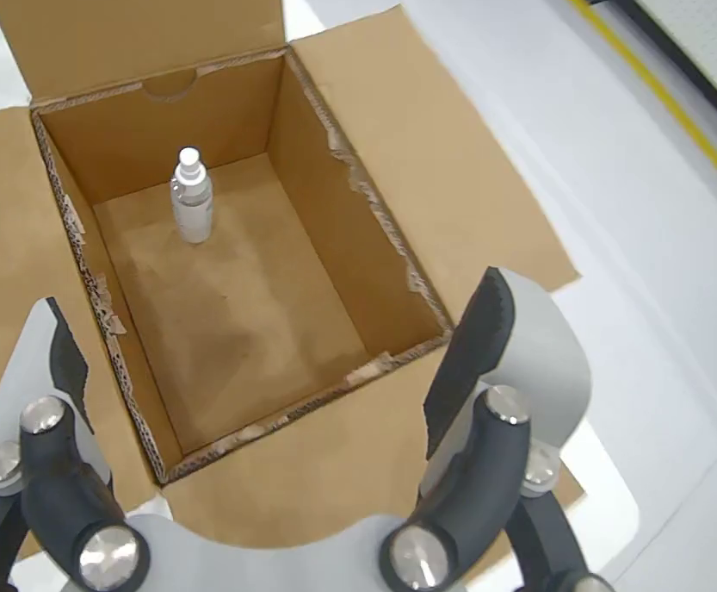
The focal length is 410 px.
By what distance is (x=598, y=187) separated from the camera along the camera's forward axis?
160.5cm

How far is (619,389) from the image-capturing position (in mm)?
1386

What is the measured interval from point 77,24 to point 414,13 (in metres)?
1.669

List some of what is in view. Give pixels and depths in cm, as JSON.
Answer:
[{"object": "white cap", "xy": [189, 166], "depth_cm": 32.6}]

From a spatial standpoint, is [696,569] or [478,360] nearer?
[478,360]

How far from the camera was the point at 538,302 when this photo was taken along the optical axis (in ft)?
0.314

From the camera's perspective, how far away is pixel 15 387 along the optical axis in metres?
0.078

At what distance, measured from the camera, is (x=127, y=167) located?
0.394 meters

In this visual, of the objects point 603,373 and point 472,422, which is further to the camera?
point 603,373

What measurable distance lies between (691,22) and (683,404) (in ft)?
5.099

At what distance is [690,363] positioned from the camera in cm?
151.1

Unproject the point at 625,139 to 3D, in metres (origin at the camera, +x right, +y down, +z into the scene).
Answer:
(1.041, -0.601, 1.725)

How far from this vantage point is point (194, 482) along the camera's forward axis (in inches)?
9.75

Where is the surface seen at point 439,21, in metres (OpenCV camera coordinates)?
(0.329, -1.073, 1.616)

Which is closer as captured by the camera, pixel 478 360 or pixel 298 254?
pixel 478 360

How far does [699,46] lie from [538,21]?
26.40 inches

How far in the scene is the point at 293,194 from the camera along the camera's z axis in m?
0.471

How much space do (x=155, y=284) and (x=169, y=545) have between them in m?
0.402
